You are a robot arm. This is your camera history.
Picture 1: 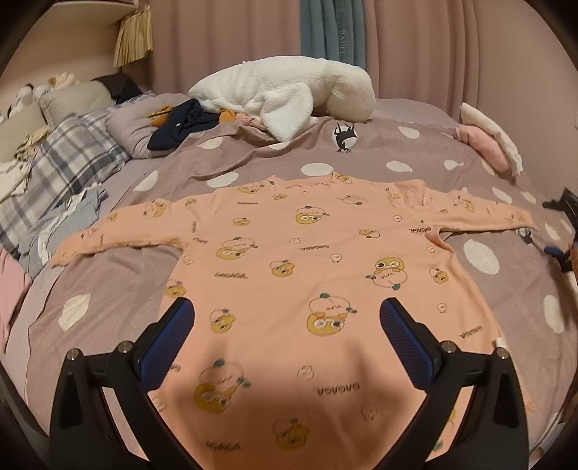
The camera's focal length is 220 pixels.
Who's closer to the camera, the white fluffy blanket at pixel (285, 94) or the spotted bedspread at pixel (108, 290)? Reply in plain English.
The spotted bedspread is the nearer one.
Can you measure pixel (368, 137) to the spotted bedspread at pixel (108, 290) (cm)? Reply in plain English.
roughly 61.1 centimeters
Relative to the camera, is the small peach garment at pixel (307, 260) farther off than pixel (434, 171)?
No.
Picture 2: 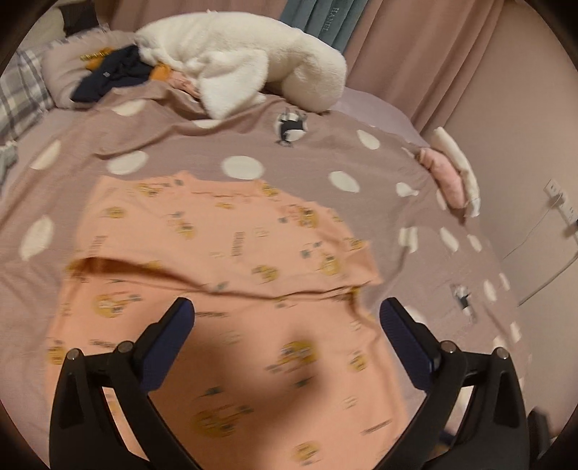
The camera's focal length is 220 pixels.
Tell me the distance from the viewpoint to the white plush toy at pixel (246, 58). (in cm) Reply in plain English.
Looks like 32.2 centimeters.
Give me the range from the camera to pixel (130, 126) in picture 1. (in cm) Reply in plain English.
Roughly 55.6 centimeters from the viewpoint.
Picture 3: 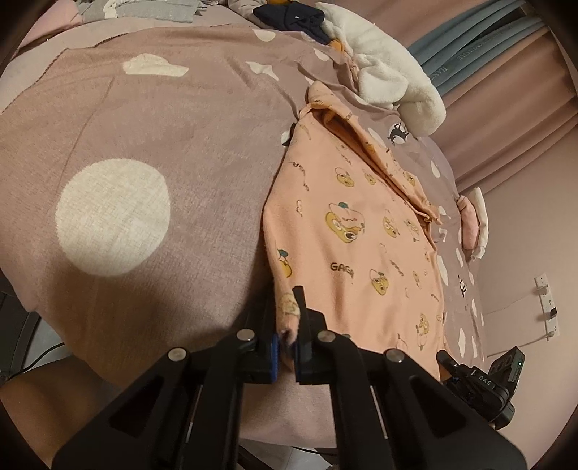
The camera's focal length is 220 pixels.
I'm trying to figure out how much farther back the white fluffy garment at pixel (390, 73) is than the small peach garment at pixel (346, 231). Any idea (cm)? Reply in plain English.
28.1 centimeters behind.
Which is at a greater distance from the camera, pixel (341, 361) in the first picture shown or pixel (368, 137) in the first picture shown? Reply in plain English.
Pixel (368, 137) in the first picture shown.
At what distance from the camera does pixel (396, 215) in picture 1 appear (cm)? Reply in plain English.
29.2 centimeters from the camera.
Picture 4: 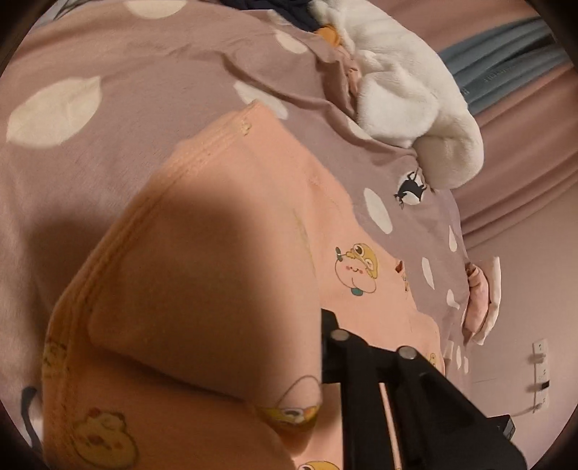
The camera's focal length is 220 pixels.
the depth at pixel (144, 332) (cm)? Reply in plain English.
Looks like 6.1 centimeters.
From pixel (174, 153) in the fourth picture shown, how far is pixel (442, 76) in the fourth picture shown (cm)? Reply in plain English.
Around 45.9 centimeters, point to point.
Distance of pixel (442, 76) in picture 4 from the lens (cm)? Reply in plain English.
Somewhere near 25.7 centimeters.
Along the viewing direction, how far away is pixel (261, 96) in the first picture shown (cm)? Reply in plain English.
48.7 centimeters.
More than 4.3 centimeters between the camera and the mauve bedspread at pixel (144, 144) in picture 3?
Yes.
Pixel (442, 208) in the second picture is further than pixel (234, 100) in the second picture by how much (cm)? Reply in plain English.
Around 17.0 centimeters, I think.
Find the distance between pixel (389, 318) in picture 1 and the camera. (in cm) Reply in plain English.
Somewhere near 9.7 centimeters.
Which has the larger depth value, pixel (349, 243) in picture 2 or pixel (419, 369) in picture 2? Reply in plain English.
Pixel (349, 243) in picture 2.
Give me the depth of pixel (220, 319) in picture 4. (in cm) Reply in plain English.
It's about 6.8 centimeters away.
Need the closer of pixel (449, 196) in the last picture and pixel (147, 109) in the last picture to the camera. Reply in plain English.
Pixel (147, 109) in the last picture, it seems.
